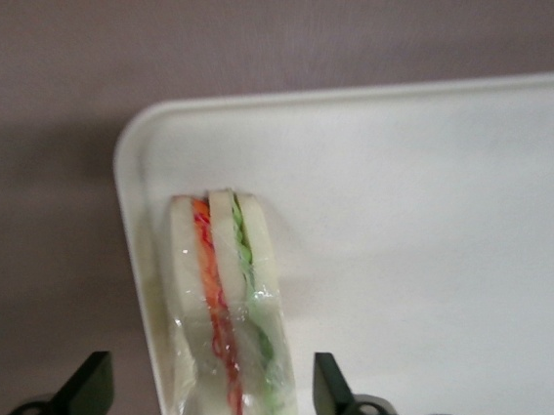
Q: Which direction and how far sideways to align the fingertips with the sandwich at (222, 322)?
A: right: 0.2 cm
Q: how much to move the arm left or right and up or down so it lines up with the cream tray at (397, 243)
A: right: 10.5 cm; up: 3.9 cm
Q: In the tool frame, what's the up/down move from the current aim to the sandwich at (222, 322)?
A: up: 1.3 cm
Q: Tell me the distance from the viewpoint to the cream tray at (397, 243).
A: 22.7 cm
